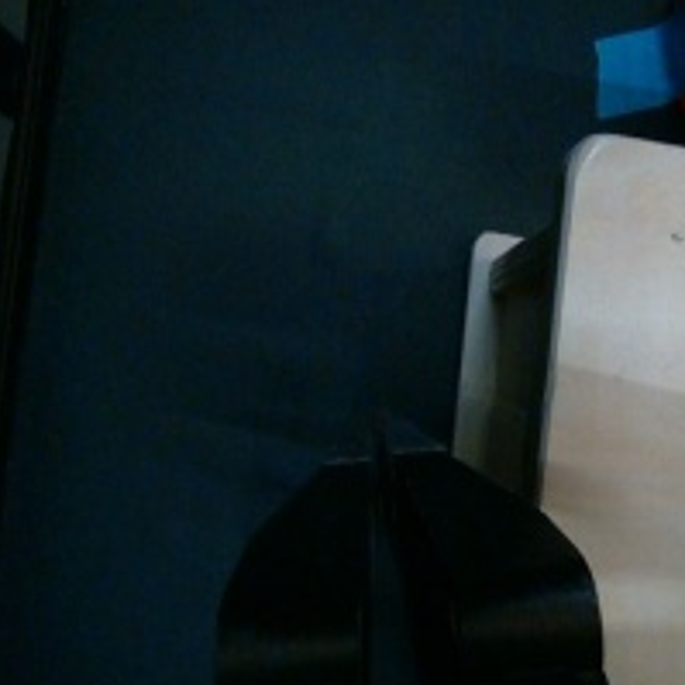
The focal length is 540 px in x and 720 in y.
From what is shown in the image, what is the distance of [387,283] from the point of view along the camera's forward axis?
0.757 feet

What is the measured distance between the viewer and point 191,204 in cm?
23.5

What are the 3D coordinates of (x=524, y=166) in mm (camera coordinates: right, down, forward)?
(78, -56, 228)

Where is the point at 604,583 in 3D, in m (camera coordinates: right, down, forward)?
(0.058, 0.040, 0.114)

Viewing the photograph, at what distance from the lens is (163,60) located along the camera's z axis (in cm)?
23.5

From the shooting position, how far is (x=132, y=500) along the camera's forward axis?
0.236m

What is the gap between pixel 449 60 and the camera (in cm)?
22.9

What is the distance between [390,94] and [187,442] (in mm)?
142

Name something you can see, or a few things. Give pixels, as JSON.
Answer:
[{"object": "wooden box", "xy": [683, 428]}]

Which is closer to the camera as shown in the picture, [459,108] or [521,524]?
[521,524]

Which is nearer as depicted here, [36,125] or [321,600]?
[321,600]

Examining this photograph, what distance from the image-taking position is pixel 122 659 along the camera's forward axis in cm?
23.6

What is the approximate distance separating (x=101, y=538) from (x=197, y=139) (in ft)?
0.448

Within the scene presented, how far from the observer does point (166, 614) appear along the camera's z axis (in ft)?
0.772

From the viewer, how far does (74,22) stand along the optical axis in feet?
0.779

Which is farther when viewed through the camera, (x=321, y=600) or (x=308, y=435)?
(x=308, y=435)

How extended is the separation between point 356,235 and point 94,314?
0.380 ft

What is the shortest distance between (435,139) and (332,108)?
0.045 m
